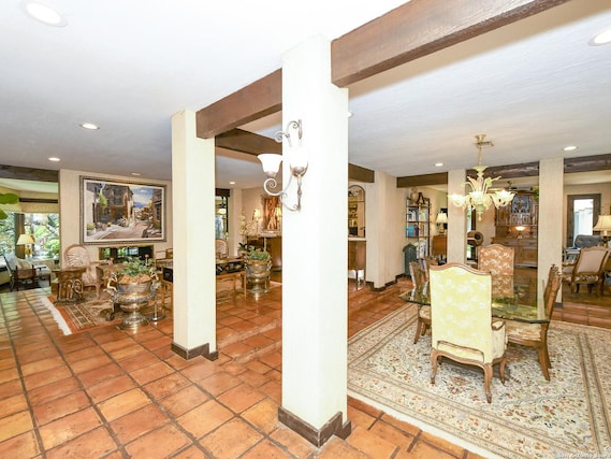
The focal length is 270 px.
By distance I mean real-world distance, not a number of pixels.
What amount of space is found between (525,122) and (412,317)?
2863 millimetres

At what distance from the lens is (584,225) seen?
814 centimetres

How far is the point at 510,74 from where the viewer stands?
1939 mm

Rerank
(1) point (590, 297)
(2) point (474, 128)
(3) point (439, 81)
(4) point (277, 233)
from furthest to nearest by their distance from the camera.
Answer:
(4) point (277, 233)
(1) point (590, 297)
(2) point (474, 128)
(3) point (439, 81)

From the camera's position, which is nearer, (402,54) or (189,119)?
(402,54)

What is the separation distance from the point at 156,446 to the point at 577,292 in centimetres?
711

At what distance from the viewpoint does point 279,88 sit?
183 cm

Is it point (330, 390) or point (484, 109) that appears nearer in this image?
point (330, 390)

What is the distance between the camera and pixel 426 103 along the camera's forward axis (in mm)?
2411

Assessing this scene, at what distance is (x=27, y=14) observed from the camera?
53.2 inches

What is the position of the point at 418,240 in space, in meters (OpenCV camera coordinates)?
(3.35, 0.32, 8.08)

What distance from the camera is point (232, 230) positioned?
8490 millimetres

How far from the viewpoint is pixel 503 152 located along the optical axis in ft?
13.2

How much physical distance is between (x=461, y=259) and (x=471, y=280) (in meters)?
3.82

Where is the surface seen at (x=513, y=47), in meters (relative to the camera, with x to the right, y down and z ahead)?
(1.28, -1.11, 1.66)

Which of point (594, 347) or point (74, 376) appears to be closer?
point (74, 376)

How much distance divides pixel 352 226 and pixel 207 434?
6.46m

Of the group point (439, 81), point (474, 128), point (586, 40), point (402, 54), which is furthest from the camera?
point (474, 128)

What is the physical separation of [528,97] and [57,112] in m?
4.21

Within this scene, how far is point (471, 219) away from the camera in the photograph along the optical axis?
9416 millimetres

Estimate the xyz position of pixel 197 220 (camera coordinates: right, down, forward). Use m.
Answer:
(-1.00, -0.08, 2.53)

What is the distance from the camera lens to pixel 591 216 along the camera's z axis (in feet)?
26.0

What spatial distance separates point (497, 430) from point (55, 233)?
1261 cm
